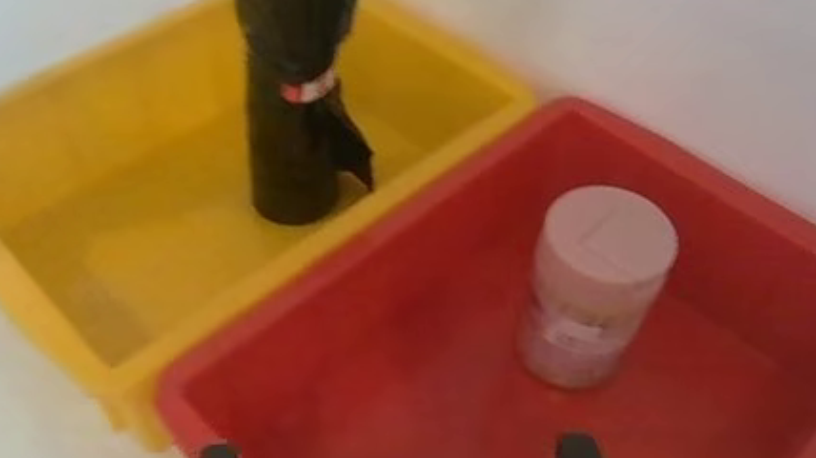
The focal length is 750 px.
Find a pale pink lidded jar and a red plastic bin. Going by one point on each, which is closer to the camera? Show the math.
Pale pink lidded jar: pixel (593, 292), depth ≈ 27.6 cm
Red plastic bin: pixel (384, 415), depth ≈ 32.4 cm
Compare the depths: 27.6 < 32.4
Closer: pale pink lidded jar
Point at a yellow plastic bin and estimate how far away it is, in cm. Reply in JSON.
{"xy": [119, 254], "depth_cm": 37.6}
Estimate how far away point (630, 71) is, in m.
0.34
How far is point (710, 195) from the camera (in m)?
0.32
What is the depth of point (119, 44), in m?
0.37
